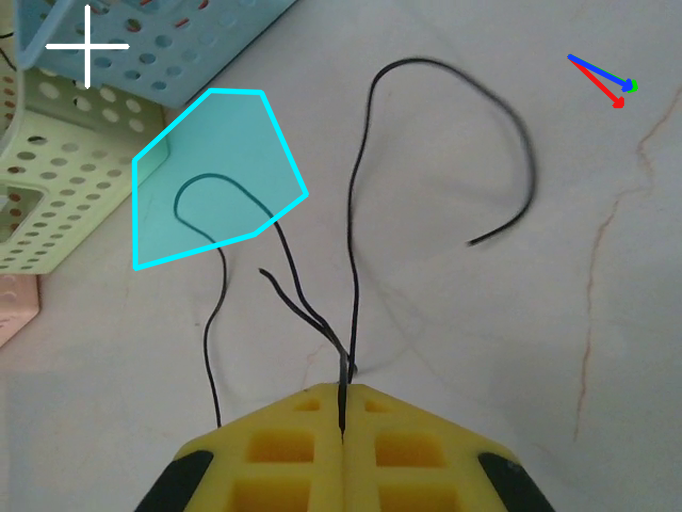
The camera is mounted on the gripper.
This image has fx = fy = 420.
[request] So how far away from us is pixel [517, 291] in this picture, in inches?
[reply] Approximately 5.3 in.
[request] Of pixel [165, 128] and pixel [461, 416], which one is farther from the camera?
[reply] Pixel [165, 128].
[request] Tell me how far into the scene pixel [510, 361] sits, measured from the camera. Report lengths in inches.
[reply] Approximately 5.3 in.
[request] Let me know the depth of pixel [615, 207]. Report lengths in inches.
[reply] Approximately 4.8 in.
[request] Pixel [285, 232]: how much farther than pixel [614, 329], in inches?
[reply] Approximately 3.2 in.
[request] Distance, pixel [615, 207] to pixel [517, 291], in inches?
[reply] Approximately 1.5 in.
